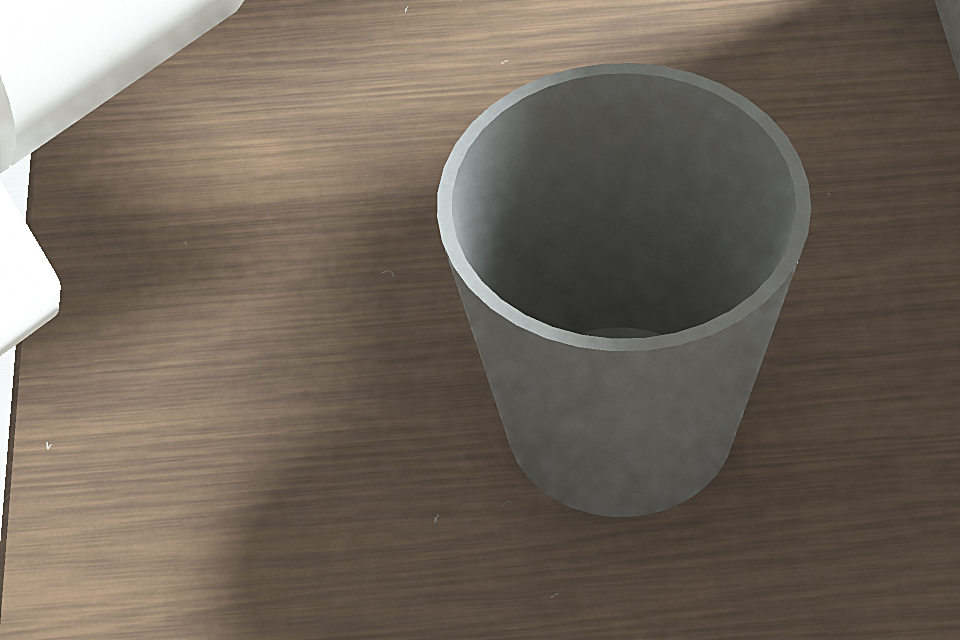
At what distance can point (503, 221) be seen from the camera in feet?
1.581

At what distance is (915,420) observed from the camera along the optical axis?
0.509 metres

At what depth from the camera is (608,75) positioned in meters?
0.469

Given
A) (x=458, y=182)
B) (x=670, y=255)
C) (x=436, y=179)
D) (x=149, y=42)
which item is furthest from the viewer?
(x=436, y=179)

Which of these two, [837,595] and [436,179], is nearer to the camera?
[837,595]

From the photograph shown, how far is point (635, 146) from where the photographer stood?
48.3 cm

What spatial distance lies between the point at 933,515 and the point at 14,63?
0.226m

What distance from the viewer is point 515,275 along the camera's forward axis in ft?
1.623

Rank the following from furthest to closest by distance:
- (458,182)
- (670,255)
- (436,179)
(436,179)
(670,255)
(458,182)

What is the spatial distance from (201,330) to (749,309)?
0.158 meters

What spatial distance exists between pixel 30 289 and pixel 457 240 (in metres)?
0.085

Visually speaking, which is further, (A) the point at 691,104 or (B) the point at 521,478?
(B) the point at 521,478

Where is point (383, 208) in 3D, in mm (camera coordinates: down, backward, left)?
(-28, -553, 24)

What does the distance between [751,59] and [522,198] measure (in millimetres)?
120

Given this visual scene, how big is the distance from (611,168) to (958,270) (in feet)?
0.329

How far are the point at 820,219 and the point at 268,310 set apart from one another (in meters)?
0.137

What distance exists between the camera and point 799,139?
0.561 metres

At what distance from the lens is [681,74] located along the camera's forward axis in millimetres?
468

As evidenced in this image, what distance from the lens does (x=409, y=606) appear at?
485 mm

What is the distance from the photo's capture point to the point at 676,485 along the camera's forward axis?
0.487 meters

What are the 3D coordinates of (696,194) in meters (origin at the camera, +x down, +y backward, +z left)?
(-0.028, -0.486, -0.048)

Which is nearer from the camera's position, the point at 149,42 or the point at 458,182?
the point at 149,42

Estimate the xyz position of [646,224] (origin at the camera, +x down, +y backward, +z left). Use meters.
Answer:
(-0.022, -0.499, -0.038)
